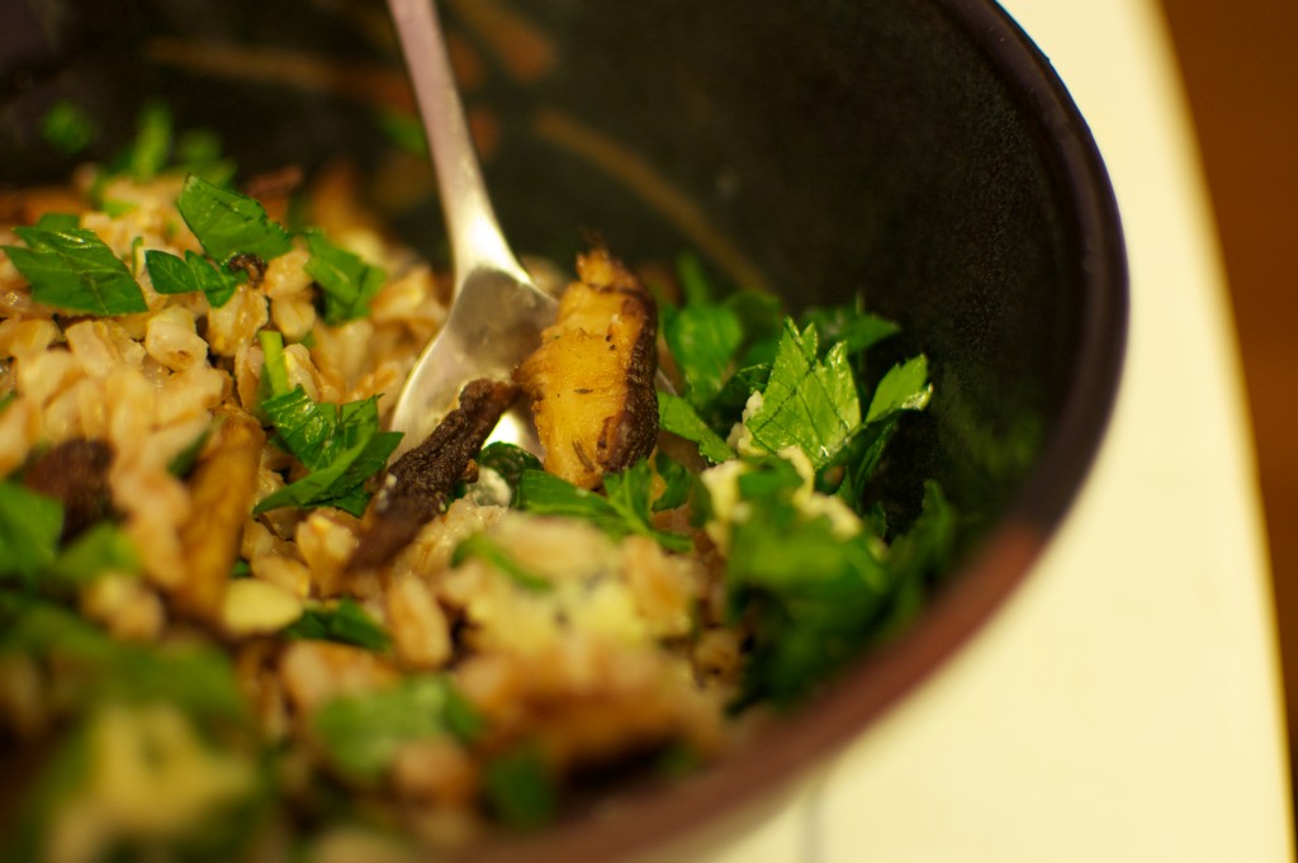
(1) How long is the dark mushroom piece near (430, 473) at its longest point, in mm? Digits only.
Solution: 30
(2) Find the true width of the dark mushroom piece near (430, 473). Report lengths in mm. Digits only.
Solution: 7
